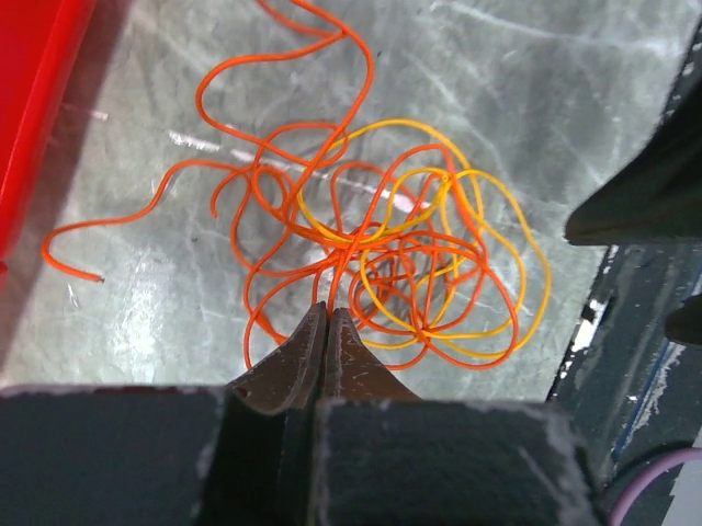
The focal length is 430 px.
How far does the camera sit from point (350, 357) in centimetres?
approx. 9.7 cm
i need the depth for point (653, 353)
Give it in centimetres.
approx. 24.6 cm
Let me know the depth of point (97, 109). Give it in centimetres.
approx. 15.1 cm
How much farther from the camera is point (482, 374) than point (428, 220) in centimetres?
approx. 3.3 cm
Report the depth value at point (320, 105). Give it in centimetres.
approx. 16.9 cm
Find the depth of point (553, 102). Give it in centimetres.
approx. 19.2 cm
